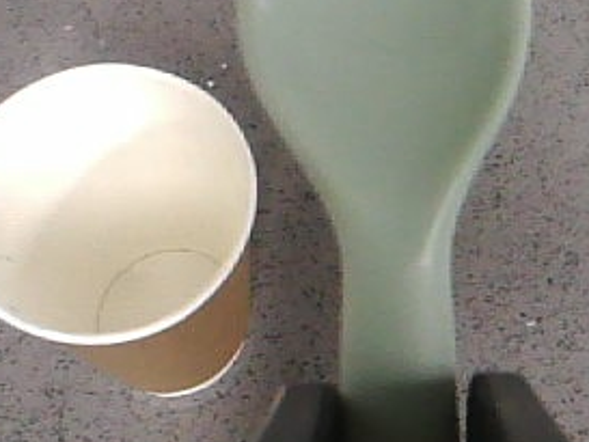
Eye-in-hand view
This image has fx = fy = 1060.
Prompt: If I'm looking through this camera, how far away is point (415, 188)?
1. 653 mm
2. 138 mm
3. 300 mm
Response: 2. 138 mm

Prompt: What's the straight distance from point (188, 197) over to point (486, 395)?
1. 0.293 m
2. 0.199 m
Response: 1. 0.293 m

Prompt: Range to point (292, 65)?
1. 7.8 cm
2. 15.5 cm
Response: 2. 15.5 cm

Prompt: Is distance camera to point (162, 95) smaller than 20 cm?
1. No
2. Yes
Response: 1. No

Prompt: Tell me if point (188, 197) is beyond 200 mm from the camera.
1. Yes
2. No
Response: 1. Yes

